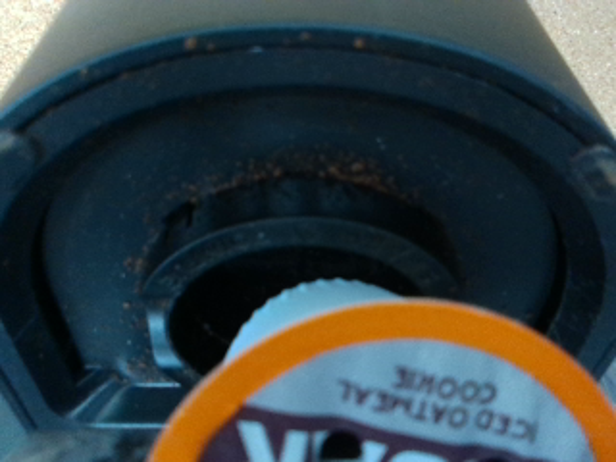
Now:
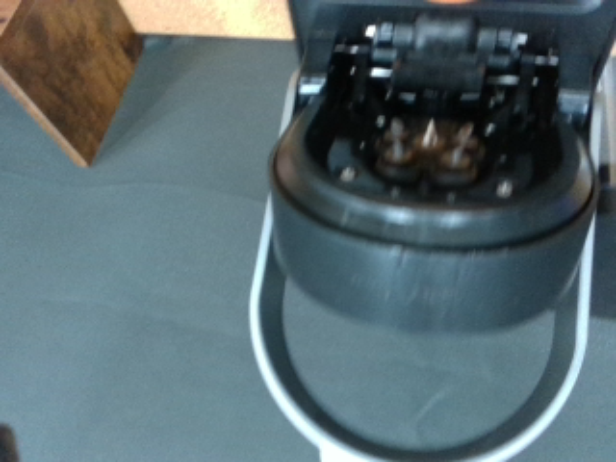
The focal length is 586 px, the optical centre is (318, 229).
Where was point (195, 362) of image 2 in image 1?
out of view
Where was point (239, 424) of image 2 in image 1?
out of view
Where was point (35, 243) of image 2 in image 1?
out of view
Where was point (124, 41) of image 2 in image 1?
out of view
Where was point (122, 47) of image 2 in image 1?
out of view
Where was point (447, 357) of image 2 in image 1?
out of view
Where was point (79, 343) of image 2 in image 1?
out of view
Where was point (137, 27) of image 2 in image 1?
out of view
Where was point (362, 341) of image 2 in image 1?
out of view
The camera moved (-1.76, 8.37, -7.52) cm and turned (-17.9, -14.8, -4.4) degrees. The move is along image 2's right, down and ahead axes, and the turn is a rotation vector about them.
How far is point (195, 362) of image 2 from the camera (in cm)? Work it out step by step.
Same point in image 1: out of view, so can't triangulate
Depth by eye ~ 46.6 cm
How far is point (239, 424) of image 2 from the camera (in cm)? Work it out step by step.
Same point in image 1: out of view, so can't triangulate
Depth by eye ~ 44.2 cm
